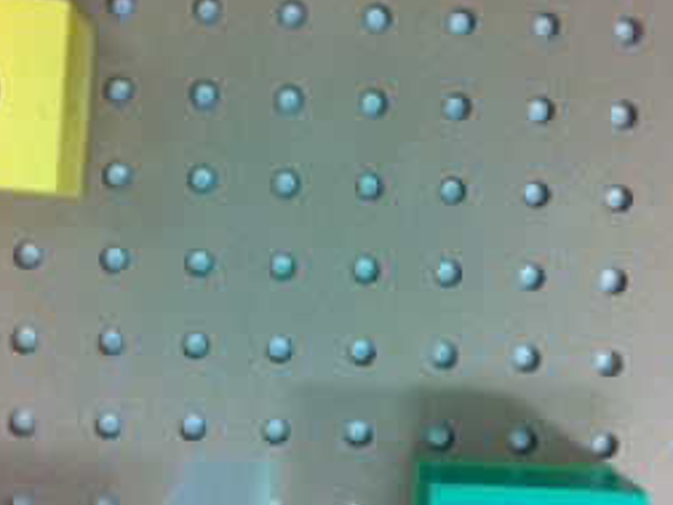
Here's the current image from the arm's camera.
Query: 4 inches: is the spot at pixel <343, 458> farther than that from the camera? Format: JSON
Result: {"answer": true}
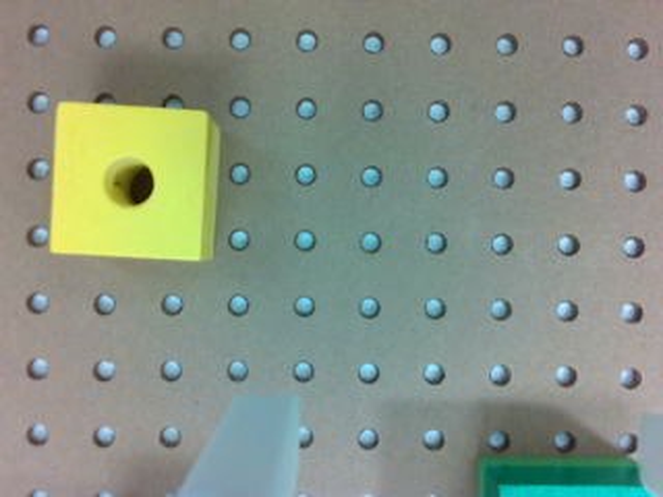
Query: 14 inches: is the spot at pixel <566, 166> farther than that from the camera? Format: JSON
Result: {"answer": false}
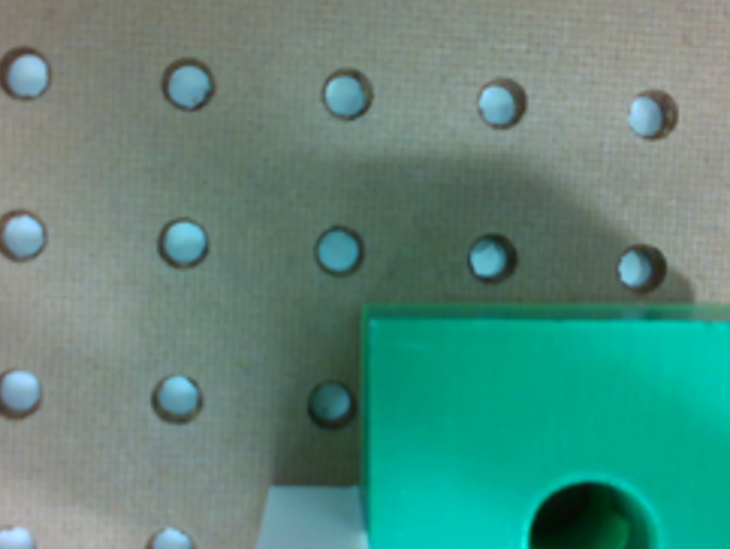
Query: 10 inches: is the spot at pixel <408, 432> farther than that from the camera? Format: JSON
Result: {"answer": false}
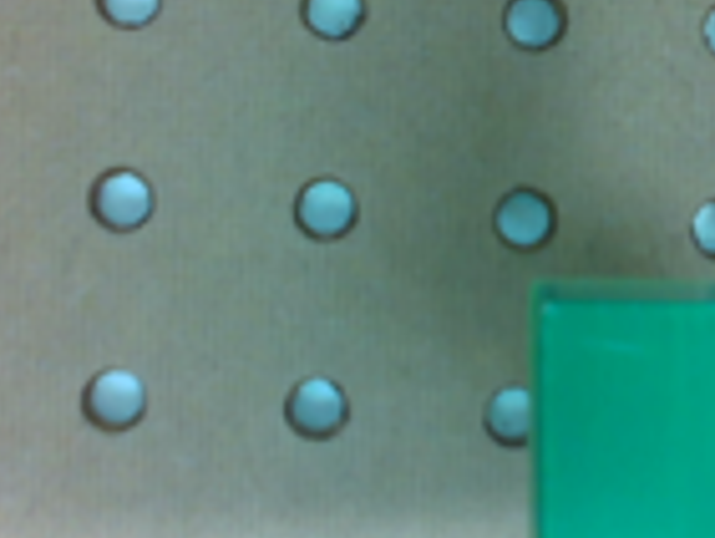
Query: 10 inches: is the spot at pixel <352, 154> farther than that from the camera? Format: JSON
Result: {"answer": false}
